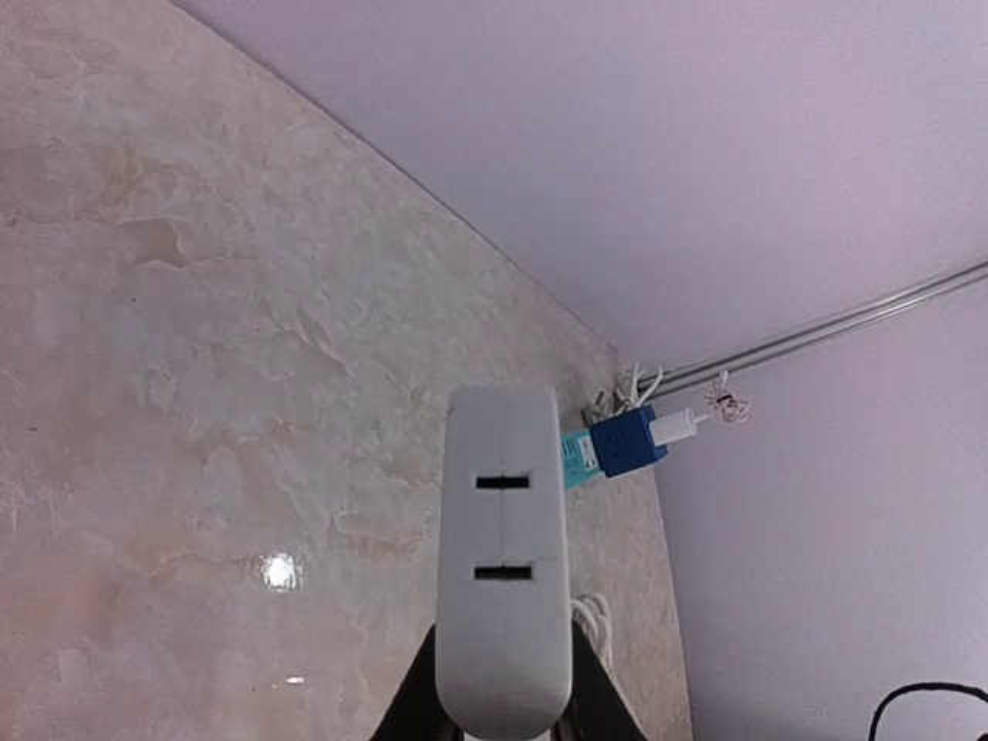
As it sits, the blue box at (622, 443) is four inches tall.
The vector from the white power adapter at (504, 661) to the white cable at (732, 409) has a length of twenty-one inches.
